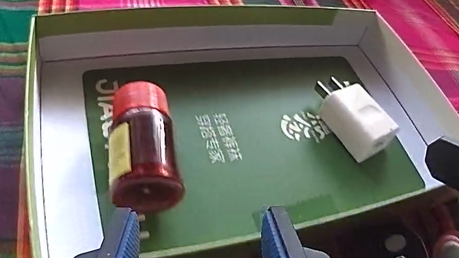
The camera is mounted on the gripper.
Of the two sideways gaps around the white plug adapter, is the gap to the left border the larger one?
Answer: Yes
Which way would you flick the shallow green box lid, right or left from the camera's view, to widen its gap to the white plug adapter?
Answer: Left
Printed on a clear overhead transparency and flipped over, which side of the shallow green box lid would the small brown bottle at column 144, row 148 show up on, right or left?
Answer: Left
